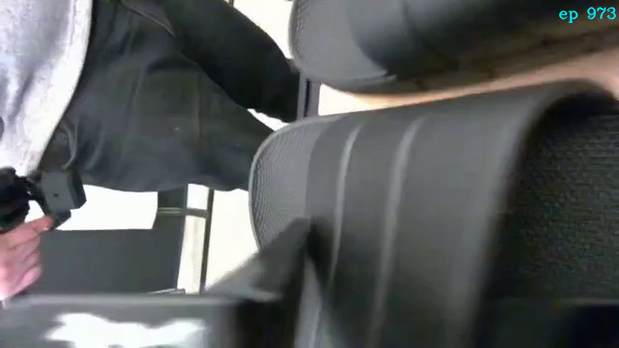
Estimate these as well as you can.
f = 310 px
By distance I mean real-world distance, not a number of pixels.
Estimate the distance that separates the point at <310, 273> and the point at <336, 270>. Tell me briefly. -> About 0.4 inches.
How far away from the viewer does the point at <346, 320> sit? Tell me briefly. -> 3.4 inches from the camera.
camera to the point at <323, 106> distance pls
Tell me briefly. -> About 7.4 inches.
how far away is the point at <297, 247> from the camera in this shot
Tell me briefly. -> About 3.1 inches.
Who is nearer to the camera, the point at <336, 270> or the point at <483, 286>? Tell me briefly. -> The point at <483, 286> is nearer the lens.
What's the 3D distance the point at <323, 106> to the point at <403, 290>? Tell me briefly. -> ~5.2 inches
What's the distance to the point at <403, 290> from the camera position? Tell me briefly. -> 3.0 inches or so.
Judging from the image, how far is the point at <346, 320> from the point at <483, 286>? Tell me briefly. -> roughly 1.6 inches
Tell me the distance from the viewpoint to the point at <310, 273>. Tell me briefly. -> Roughly 3.8 inches from the viewpoint.
